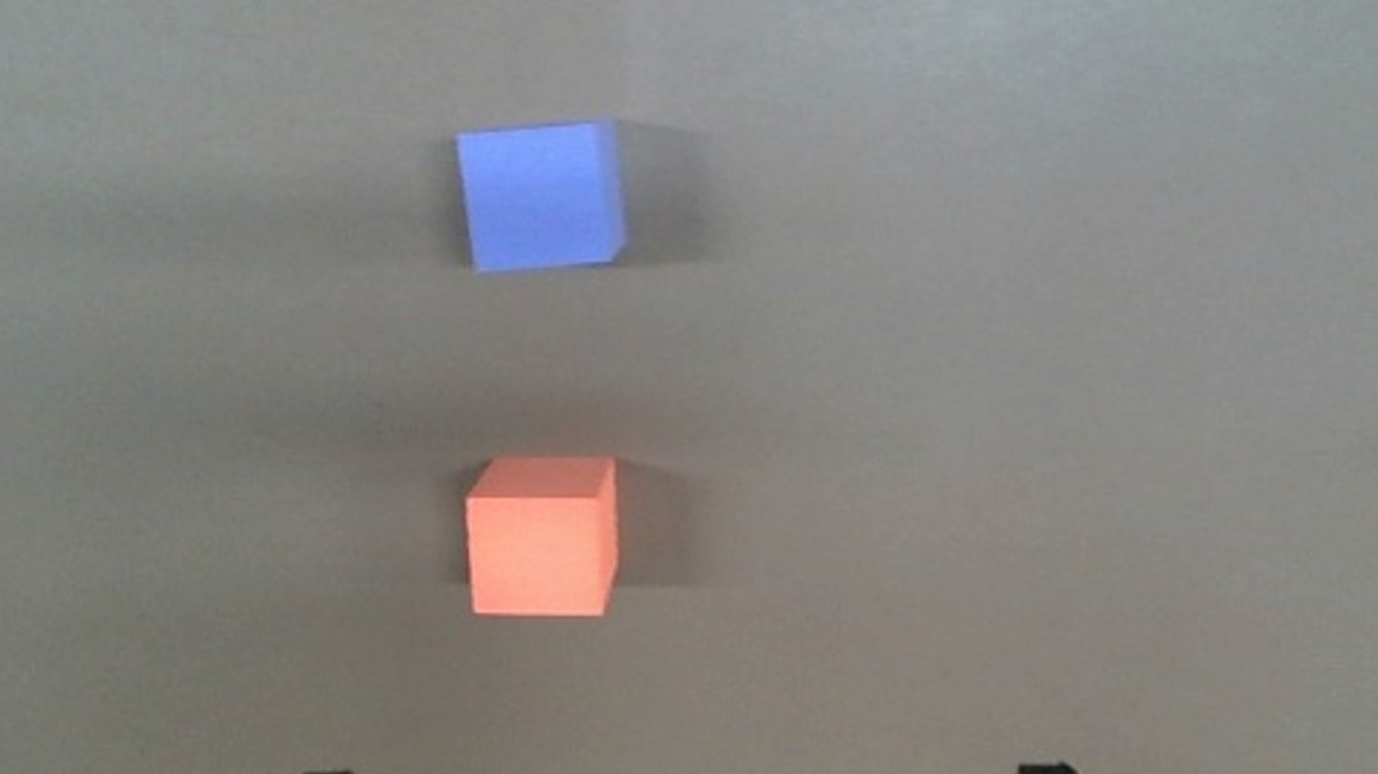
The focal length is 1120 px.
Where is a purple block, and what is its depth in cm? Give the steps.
Location: (542, 199)
Edges: (464, 204), (618, 190)
Span in the image = sqrt((618 - 464)^2 + (204 - 190)^2) = 155 px
Physical span ≈ 6.7 cm
Depth = focal length * physical span / span in the image = 1120 * 6.7 / 155 = 48.4 cm
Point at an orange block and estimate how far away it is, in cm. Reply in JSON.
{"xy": [542, 536], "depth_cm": 52.2}
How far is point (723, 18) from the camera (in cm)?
51.4
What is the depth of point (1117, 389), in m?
0.565
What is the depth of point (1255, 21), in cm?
51.4
